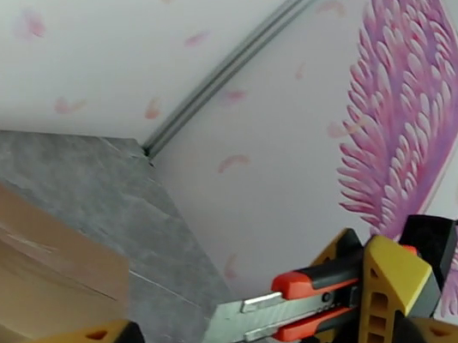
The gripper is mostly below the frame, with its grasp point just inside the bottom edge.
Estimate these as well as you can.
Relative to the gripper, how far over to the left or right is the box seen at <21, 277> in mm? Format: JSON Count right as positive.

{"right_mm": -203}

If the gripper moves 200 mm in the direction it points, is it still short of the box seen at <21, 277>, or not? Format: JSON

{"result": false}

